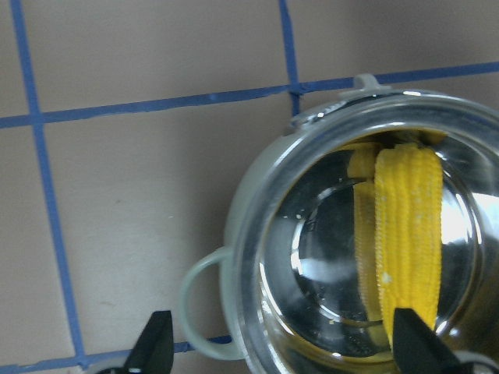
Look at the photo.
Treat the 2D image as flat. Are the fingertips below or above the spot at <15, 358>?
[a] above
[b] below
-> [a]
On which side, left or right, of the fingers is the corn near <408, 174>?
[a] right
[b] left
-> [a]
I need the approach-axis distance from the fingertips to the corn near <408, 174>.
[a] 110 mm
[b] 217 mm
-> [a]
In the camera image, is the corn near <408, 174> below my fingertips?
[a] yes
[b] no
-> [b]
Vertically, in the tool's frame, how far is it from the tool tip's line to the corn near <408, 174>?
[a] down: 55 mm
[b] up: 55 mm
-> [b]
